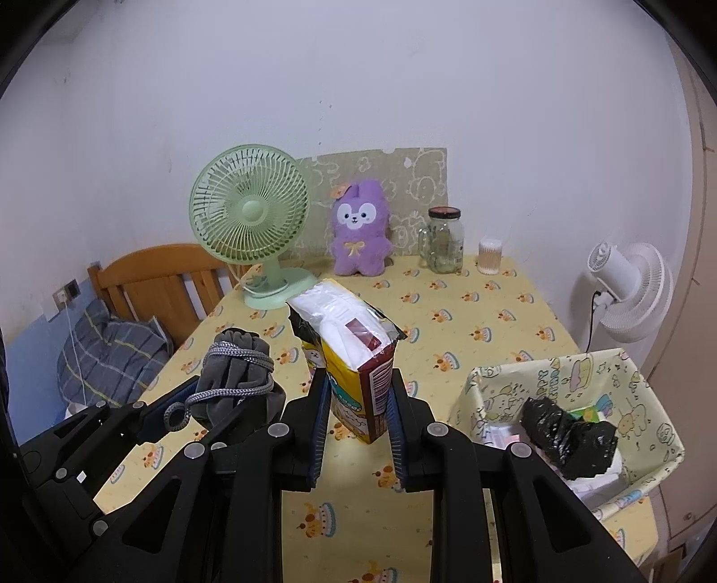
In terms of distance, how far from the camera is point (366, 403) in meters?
0.10

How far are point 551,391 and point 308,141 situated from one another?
683 mm

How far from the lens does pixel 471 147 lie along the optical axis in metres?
0.54

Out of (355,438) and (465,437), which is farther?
(355,438)

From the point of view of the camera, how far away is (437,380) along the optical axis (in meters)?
0.34

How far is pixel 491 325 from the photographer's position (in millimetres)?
415

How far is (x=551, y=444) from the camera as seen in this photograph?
16.8 centimetres

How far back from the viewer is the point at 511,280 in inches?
21.03

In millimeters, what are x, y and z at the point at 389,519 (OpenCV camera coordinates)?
(29, 190, 193)

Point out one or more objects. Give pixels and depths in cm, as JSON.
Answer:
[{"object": "tissue pack", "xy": [354, 354], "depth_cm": 8.8}, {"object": "crumpled black bag", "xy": [569, 435], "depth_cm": 16.0}]

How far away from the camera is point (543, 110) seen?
43.8 cm

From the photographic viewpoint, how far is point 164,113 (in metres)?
0.53

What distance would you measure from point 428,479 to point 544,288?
83.2 cm

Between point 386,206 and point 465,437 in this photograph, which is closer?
point 465,437

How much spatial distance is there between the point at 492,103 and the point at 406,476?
735 millimetres

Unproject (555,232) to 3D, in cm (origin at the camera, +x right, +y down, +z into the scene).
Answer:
(54.8, -20.7, 59.9)

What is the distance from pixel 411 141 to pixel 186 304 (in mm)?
883
